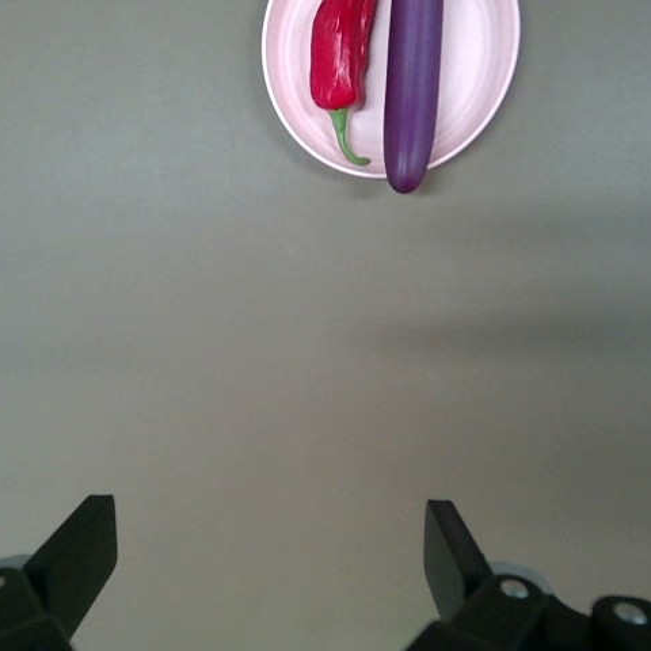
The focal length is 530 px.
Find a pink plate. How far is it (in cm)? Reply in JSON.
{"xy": [482, 27], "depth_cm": 41.1}
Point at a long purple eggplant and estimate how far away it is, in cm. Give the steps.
Pixel: (415, 109)
Edges: (385, 94), (436, 97)
Apparent span = √((436 - 385)² + (97 - 94)²) = 51 px
Physical span ≈ 3.8 cm
Distance = focal length × physical span / apparent span = 530 × 3.8 / 51 = 39.5 cm
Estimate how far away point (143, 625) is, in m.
0.63
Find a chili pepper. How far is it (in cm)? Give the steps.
Pixel: (343, 21)
Edges: (310, 80), (362, 82)
Apparent span = √((362 - 310)² + (82 - 80)²) = 52 px
Physical span ≈ 4.1 cm
Distance = focal length × physical span / apparent span = 530 × 4.1 / 52 = 41.8 cm
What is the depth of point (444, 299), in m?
0.48
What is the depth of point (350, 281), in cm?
48.7
